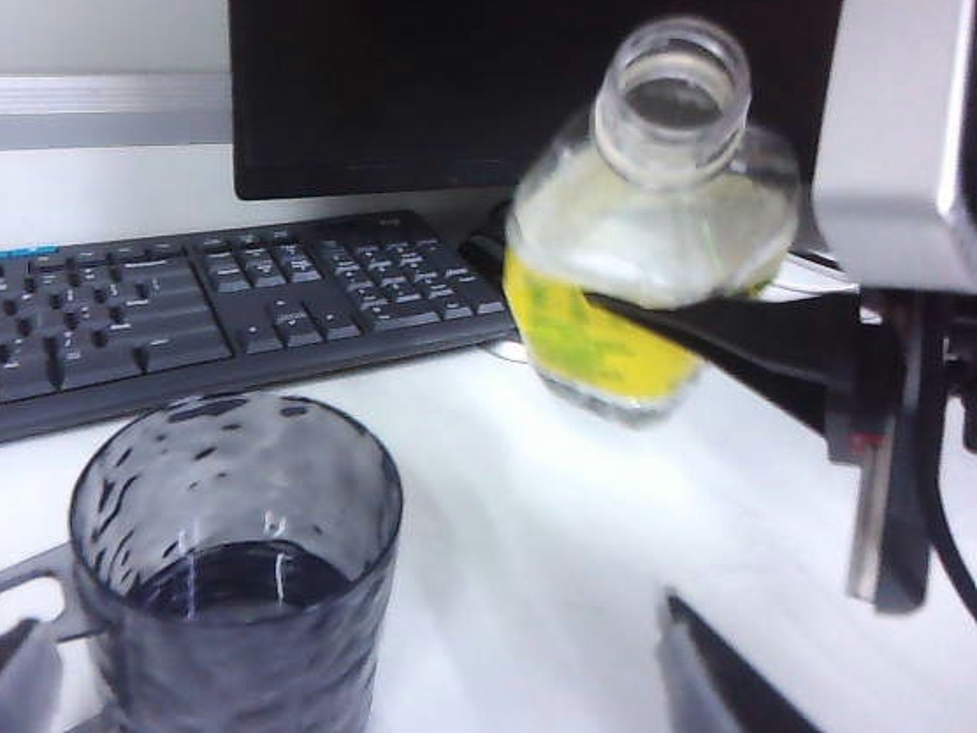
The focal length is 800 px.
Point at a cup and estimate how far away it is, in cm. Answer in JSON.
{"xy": [225, 565], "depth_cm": 23.7}
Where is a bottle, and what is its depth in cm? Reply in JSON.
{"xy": [658, 204], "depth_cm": 20.0}
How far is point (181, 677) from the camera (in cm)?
16.7
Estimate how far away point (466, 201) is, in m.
0.507
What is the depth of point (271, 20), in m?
0.328
